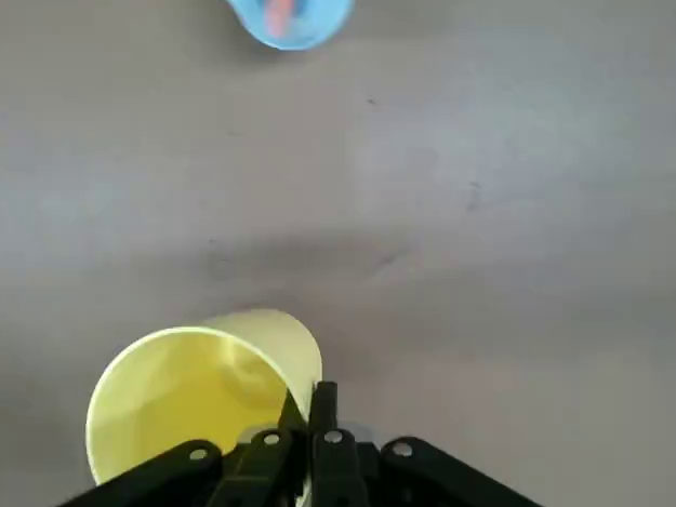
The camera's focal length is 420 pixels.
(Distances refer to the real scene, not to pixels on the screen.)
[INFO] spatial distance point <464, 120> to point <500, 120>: 24 mm
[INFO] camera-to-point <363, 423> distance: 327 mm
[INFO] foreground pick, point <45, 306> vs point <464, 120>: Point <464, 120>
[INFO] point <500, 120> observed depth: 284 mm
